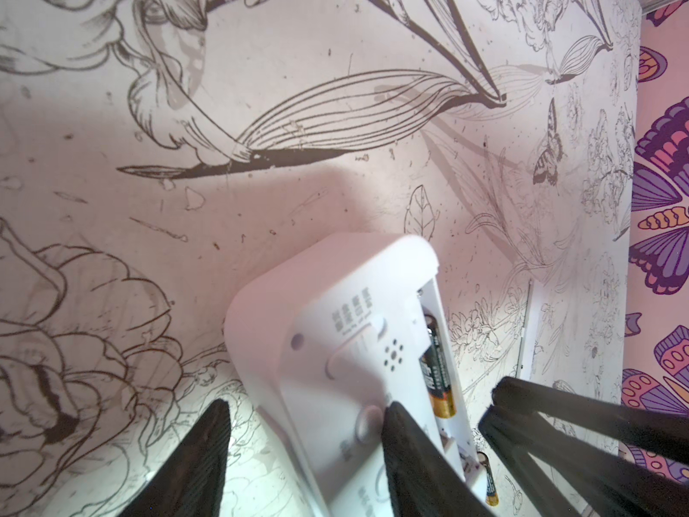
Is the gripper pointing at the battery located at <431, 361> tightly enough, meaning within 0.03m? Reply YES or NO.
NO.

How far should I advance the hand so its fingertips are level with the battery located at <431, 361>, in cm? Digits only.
2.5

